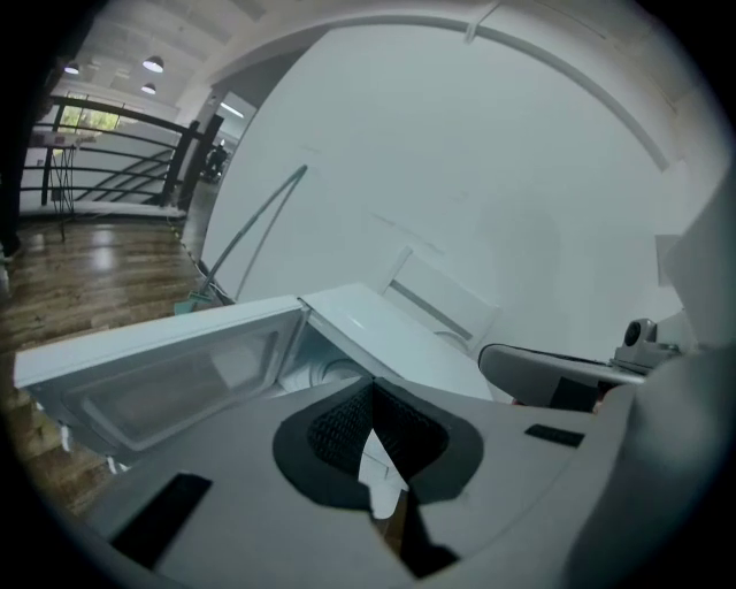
I want to know how far point <238, 403> is from the camera. Answer in cm.
Answer:
26.1cm
What's the difference between how far point <363, 272> is and how far point <247, 383> is from the camera, in cm?
Answer:
34.2cm
Who is nearer to the camera, point <434, 307> or point <338, 243>?
Answer:
Point <434, 307>
How far away does point <385, 173> sit from the point where this was shot, in cm?
Answer:
52.4cm
From where this photo was taken, how far away is point <346, 221>, in cm?
Answer:
59.5cm
